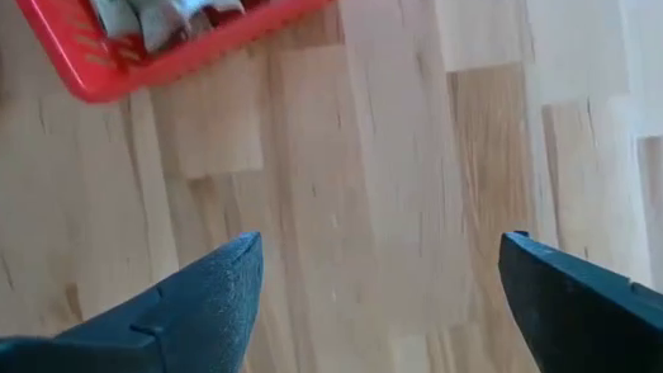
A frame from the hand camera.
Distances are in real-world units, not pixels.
Q: How far is the spot at pixel (199, 155) away from the spot at pixel (254, 354)? Round it.
A: 9 cm
Q: How far off is the spot at pixel (233, 121) from the spot at pixel (388, 207)? Round it.
A: 8 cm
Q: Please report the distance between the lens and the spot at pixel (160, 164). Round it.
A: 18 cm
Q: How far from the camera would you say the spot at pixel (600, 294) is? Round it.
A: 7 cm
Q: how far away is the spot at pixel (199, 155) from the camera in this shot
Round it.
A: 18 cm
Q: Work out how far the spot at pixel (160, 164) is from the spot at pixel (209, 124). Round it.
A: 3 cm
